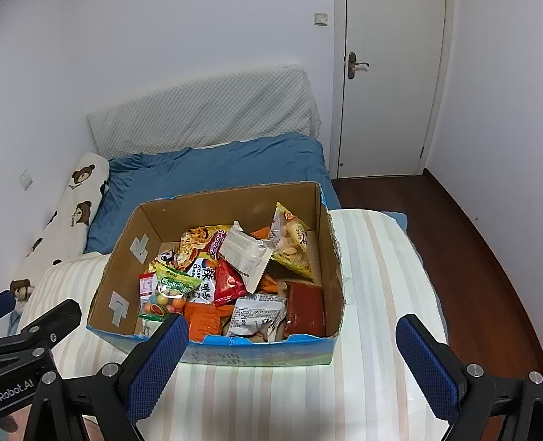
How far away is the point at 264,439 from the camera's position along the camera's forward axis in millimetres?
246

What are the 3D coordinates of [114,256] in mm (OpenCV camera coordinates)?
(-287, 58, 397)

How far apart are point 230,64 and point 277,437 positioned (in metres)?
1.872

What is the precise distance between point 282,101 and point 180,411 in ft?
5.853

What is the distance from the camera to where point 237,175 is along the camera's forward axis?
1.448m

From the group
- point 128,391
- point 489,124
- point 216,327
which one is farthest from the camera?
point 489,124

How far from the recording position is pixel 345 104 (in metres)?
1.785

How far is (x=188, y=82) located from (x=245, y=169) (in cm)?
76.0

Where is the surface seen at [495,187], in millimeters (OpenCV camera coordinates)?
(1545, -276, 1247)

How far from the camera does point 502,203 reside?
1.192 m

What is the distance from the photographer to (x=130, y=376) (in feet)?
0.214

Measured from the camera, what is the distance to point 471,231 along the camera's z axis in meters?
1.571

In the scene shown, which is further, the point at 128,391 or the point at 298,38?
the point at 298,38

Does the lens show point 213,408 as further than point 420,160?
No

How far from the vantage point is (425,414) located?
0.233 metres

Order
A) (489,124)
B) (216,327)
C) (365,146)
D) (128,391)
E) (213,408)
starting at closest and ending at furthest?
(128,391), (213,408), (216,327), (489,124), (365,146)

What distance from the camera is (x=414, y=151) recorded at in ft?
6.814

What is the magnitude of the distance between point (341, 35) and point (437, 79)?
88.5cm

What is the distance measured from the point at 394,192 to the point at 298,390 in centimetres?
201.6

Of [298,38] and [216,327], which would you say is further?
[298,38]

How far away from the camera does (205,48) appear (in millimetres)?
1386

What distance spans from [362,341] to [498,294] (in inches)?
65.58

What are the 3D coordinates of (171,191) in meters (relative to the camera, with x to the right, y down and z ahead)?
(-0.570, -0.171, 1.359)
